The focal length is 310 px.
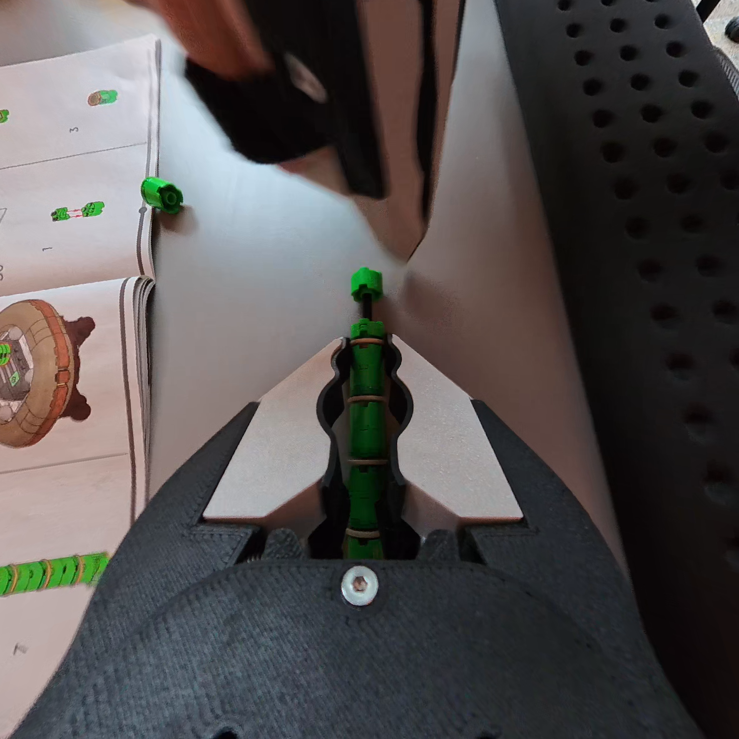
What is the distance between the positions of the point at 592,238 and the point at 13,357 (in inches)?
11.19

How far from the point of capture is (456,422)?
3.43 inches

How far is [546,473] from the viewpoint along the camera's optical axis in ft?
0.24

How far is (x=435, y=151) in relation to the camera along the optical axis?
0.12 meters

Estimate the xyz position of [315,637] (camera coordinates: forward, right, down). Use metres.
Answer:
(0.045, -0.008, 0.039)

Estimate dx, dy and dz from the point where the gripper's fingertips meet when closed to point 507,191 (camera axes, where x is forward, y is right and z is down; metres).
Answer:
(0.020, 0.078, -0.085)

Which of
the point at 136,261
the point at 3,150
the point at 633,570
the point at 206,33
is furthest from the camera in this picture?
the point at 3,150

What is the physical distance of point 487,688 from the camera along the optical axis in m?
0.04

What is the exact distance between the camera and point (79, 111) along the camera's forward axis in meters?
0.21

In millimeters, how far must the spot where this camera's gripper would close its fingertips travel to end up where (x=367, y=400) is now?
35

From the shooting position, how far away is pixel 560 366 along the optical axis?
147mm

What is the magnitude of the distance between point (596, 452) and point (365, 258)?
0.14m

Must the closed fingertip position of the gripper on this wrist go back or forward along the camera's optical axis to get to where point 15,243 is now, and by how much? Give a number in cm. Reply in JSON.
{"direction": "forward", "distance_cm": 2.3}

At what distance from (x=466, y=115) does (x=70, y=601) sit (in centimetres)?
31.9

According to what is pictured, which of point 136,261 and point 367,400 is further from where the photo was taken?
point 136,261

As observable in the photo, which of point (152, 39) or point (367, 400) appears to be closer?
point (367, 400)

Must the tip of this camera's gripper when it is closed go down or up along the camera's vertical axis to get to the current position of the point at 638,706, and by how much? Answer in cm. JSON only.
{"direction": "down", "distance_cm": 5.7}

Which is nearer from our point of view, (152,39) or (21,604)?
(21,604)

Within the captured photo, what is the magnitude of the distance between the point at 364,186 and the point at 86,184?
0.690ft

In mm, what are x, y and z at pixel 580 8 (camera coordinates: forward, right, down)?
(175, 119, -204)

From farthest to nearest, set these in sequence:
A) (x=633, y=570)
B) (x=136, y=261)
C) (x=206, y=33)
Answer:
(x=136, y=261), (x=633, y=570), (x=206, y=33)

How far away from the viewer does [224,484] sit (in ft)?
0.23

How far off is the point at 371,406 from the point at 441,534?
75mm

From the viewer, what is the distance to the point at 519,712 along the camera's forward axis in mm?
38

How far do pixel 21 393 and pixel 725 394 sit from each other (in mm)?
306

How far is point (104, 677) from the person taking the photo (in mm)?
41

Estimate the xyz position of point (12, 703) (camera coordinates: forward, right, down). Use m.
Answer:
(0.124, -0.143, 0.134)
